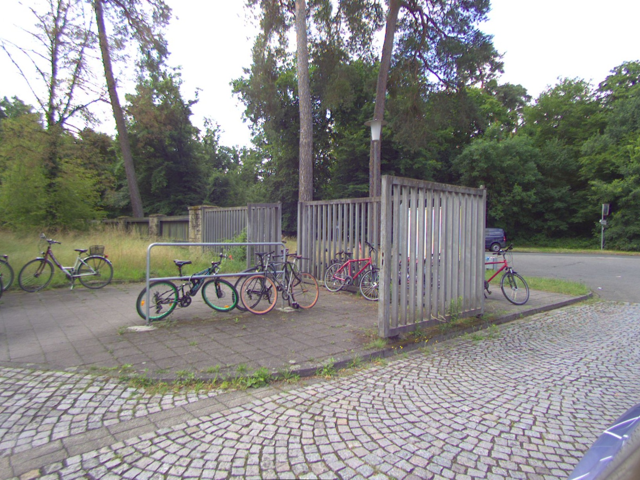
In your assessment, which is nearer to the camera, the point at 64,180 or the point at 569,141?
the point at 64,180

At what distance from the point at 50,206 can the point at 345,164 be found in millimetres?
25557

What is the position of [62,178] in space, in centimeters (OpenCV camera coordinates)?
(-1477, -338, 2191)

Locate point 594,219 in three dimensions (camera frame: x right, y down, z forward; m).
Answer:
(31.03, -2.23, 46.94)

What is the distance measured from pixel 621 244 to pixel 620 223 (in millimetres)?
2140

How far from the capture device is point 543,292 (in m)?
10.6

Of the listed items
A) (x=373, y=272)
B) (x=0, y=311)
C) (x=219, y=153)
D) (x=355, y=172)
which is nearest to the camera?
(x=0, y=311)

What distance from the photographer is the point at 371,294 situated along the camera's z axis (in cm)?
896

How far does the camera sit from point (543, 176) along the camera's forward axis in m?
41.9

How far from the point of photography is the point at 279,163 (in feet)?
140

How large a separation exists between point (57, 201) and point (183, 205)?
20858mm

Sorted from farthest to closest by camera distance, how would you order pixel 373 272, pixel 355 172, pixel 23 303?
pixel 355 172 > pixel 373 272 > pixel 23 303

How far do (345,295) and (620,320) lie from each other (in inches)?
207

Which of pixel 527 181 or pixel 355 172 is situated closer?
pixel 355 172

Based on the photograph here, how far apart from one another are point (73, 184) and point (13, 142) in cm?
407

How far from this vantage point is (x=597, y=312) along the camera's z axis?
8.73 meters

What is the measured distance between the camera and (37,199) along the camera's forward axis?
2274 cm

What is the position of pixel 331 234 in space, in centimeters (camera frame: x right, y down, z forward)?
(26, -14, 1005)

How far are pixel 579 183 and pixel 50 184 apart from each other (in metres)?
54.1

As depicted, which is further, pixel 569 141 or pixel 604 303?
pixel 569 141

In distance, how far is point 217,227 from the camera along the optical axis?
1459 centimetres

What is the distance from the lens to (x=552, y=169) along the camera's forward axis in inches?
1762

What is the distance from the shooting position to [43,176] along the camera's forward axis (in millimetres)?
23355
